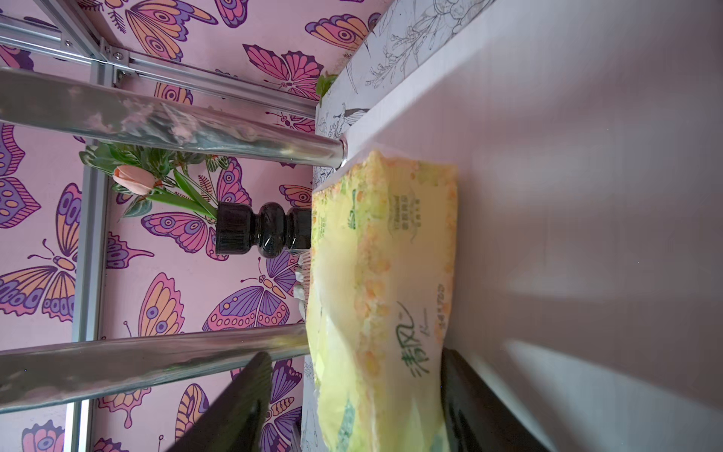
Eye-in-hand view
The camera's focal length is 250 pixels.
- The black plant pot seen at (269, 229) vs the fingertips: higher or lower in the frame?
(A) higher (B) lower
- A
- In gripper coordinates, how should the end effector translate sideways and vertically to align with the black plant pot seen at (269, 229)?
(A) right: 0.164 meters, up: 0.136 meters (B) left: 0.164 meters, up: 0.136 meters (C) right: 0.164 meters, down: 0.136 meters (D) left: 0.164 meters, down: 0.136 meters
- D
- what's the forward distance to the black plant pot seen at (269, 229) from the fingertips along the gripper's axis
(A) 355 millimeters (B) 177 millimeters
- A
